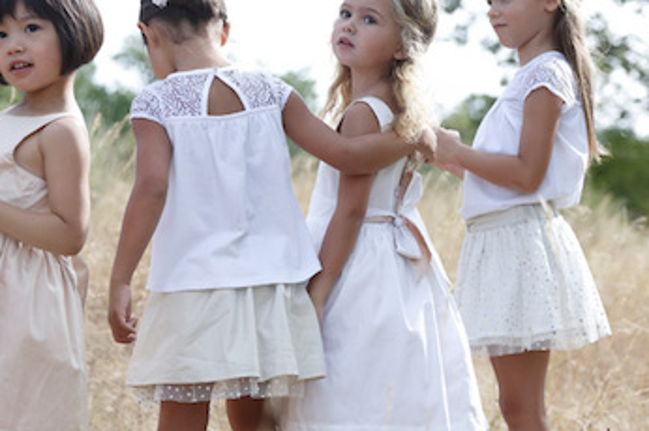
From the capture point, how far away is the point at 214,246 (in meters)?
3.01

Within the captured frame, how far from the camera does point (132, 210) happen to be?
297 centimetres

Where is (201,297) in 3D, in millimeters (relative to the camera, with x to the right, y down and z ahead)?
(-315, 210, 2992)

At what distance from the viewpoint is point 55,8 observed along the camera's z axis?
118 inches

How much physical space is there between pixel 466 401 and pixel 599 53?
47.6 inches

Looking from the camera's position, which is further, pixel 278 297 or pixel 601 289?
pixel 601 289

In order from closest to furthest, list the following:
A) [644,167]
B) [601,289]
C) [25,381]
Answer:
[25,381]
[601,289]
[644,167]

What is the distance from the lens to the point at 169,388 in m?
3.03

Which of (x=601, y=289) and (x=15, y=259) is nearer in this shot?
(x=15, y=259)

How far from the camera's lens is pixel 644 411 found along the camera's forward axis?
5271 millimetres

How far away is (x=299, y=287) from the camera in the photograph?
3.06 metres

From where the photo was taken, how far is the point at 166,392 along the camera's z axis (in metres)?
3.02

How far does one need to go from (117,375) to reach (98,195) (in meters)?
2.04

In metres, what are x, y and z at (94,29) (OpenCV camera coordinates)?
(-0.60, -0.49, 3.10)

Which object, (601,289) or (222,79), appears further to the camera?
(601,289)

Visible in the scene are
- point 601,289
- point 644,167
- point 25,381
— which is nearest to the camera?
point 25,381

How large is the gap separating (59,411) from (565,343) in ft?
4.64

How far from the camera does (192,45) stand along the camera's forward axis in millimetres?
3125

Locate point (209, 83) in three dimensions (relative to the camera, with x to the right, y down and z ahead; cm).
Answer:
(-30, -35, 306)

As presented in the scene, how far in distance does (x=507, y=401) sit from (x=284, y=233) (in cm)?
90

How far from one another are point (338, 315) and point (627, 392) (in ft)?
7.59

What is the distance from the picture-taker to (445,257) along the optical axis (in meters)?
6.50

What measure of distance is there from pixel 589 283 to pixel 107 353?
2.75m
